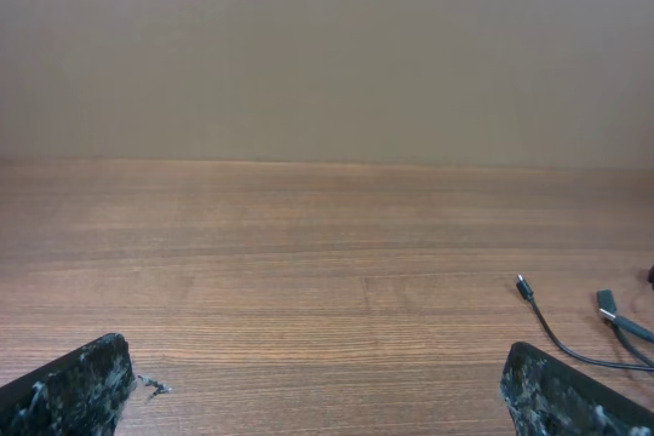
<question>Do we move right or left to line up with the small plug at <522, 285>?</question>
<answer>Right.</answer>
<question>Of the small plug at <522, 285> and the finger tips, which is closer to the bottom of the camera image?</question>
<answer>The finger tips.</answer>
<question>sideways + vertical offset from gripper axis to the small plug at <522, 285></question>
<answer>19.1 cm to the right, then 14.9 cm down.</answer>
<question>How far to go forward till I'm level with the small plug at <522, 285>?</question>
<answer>Roughly 23.8 cm.</answer>
